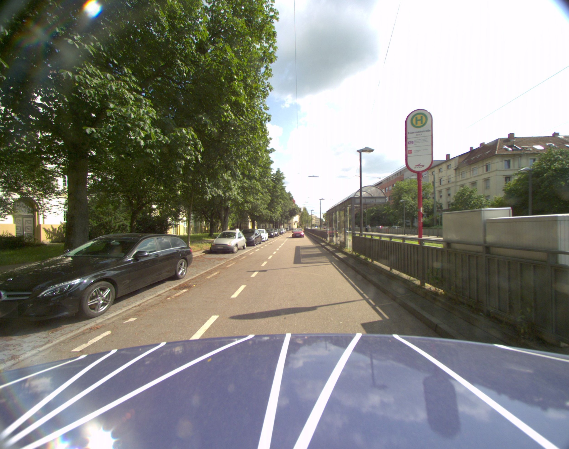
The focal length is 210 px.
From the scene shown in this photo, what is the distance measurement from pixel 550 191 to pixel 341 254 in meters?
25.0

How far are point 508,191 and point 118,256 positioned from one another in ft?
115

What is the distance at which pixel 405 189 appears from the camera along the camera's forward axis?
48.4 m

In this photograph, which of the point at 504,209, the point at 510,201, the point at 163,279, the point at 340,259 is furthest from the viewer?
the point at 504,209

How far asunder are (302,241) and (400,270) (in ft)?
58.8

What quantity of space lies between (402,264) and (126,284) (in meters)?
6.25

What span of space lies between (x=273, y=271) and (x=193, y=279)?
9.41 ft

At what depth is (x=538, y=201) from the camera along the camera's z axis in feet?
67.2

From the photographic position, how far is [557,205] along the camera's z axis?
20873 millimetres

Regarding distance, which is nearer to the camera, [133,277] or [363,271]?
[133,277]

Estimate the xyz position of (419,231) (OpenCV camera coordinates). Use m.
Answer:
(2.90, 0.16, 4.39)

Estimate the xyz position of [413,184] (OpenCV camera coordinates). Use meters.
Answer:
(31.42, -9.72, 50.48)

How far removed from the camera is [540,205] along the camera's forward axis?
21735mm

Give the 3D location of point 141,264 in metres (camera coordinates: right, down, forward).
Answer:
(-3.37, 0.94, 4.95)

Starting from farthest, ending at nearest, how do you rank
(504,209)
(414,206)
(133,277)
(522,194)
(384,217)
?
(384,217)
(414,206)
(504,209)
(522,194)
(133,277)

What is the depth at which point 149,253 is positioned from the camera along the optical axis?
18.6ft

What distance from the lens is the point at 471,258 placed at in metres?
2.92

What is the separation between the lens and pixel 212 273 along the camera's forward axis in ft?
27.5

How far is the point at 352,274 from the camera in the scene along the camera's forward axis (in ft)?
23.0

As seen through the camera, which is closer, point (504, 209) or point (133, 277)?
point (133, 277)

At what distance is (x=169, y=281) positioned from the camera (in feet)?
20.5

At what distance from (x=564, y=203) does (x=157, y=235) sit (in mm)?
46494
